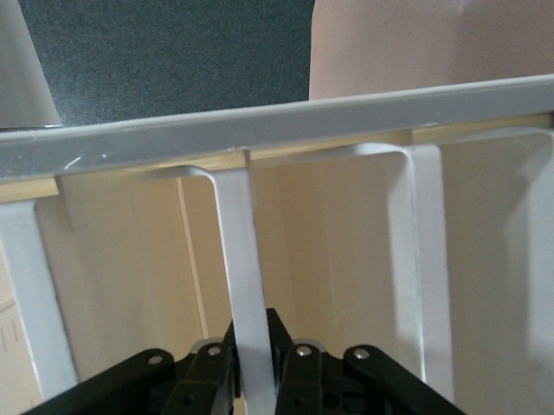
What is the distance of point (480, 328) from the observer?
0.201 m

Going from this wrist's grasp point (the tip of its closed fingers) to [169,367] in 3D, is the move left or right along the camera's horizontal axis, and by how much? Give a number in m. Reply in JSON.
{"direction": "left", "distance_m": 0.026}

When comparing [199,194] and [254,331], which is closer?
[254,331]

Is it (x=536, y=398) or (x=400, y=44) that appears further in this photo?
(x=400, y=44)

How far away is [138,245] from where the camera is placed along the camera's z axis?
18.1 centimetres

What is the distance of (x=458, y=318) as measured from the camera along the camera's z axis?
0.216 meters

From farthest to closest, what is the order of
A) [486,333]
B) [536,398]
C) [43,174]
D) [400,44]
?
[400,44], [486,333], [536,398], [43,174]

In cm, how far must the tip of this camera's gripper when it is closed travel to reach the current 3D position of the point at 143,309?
6.4

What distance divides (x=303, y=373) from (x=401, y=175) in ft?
0.253

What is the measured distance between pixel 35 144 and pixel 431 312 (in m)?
0.143

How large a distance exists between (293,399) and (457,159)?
0.156 m

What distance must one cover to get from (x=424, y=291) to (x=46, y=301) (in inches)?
5.07

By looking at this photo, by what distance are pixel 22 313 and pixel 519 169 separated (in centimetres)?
20.6

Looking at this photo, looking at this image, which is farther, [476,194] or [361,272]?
[361,272]

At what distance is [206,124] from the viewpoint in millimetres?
103

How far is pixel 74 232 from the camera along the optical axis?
4.71 inches

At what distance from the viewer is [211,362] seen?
0.110 m

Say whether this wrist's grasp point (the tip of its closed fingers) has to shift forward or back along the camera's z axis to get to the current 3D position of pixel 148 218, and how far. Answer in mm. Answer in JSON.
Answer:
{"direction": "forward", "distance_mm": 32}

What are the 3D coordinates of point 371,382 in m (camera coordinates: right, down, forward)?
(0.028, 0.051, 0.100)

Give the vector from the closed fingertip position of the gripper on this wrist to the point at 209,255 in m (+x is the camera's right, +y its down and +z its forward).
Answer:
(-0.040, -0.031, 0.073)

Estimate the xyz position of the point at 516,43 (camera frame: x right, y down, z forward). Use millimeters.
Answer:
(127, -90, 179)

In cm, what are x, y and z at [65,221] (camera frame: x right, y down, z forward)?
(-7.4, 0.4, 11.5)

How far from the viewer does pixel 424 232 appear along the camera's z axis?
0.396 ft

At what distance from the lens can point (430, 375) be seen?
5.13 inches

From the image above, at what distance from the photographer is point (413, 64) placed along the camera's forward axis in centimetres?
27.1

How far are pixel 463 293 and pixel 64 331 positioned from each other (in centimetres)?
21.1

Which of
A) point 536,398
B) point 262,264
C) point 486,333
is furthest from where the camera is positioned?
point 262,264
